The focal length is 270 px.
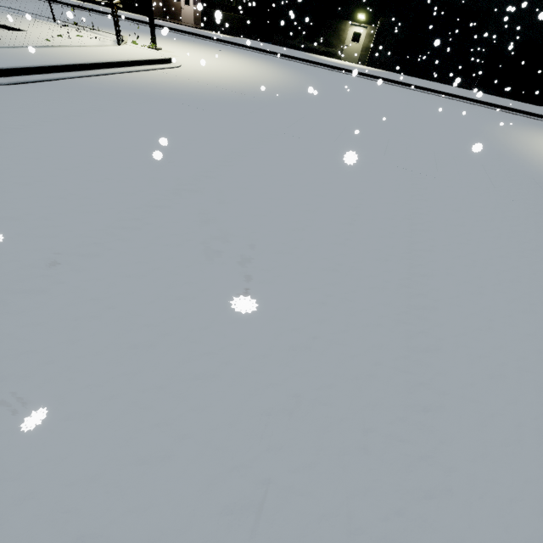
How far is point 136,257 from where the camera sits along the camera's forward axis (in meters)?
3.18

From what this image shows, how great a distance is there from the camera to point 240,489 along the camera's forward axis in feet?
5.89

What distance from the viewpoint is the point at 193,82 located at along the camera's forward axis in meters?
10.1

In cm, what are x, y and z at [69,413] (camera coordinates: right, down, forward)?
(-146, 102, 196)

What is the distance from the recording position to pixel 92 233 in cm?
336

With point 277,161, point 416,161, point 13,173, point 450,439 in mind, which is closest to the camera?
point 450,439

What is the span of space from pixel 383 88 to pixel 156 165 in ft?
57.6

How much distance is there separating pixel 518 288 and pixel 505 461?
2.71 m

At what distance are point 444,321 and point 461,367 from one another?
59 cm

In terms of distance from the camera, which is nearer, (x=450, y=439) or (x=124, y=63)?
(x=450, y=439)

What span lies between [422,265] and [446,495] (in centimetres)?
274

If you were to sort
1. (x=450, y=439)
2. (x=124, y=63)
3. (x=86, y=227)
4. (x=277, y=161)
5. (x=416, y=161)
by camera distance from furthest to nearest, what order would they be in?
(x=124, y=63)
(x=416, y=161)
(x=277, y=161)
(x=86, y=227)
(x=450, y=439)

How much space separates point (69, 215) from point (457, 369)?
4.88 meters

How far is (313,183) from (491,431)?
4473 millimetres

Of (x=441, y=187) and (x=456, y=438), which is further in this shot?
(x=441, y=187)

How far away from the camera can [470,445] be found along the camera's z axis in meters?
2.22

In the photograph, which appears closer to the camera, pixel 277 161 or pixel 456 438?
pixel 456 438

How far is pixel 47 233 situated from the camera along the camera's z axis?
3252mm

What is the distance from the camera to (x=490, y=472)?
2.10 m

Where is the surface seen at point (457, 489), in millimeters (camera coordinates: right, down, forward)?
(1369, 1600, 1996)

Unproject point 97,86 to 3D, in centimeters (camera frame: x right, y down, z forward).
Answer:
(-511, -546, 800)

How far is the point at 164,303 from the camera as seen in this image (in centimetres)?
278

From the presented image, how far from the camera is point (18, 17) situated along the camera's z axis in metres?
13.5
